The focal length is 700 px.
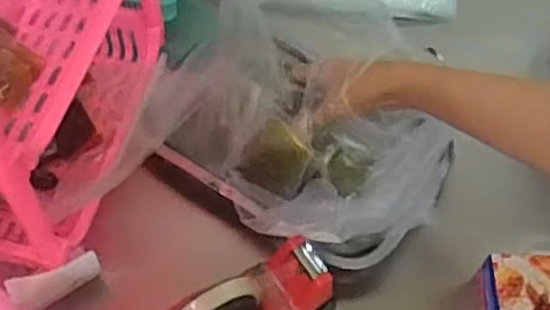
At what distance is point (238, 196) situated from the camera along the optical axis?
668 mm

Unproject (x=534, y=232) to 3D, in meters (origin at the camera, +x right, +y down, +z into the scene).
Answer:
(0.289, 0.086, 0.799)

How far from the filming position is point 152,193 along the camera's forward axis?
0.814 m

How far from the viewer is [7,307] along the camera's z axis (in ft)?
1.676

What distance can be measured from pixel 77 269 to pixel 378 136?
298 millimetres

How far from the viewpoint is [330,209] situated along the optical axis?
0.602 m

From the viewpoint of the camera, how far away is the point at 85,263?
61.7cm

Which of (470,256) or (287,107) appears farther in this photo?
(470,256)

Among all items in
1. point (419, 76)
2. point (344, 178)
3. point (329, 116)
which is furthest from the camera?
point (344, 178)

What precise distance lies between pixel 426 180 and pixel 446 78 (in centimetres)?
10.3

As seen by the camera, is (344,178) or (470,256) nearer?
(344,178)

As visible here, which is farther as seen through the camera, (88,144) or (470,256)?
(470,256)

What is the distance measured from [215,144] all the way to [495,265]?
0.276 m

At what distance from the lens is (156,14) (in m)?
0.715

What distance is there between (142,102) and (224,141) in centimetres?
10.3

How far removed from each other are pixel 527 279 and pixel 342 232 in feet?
0.532

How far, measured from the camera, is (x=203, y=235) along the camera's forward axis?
85.2cm

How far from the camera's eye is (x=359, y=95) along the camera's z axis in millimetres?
620

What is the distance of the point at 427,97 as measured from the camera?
0.581m

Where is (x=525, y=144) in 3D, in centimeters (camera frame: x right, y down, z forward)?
(18.5, -0.8, 52.7)

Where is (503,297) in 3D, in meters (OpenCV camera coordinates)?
(0.191, 0.119, 0.600)

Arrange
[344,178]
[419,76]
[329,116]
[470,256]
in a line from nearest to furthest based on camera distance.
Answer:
[419,76] → [329,116] → [344,178] → [470,256]

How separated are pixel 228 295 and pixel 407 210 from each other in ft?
0.583
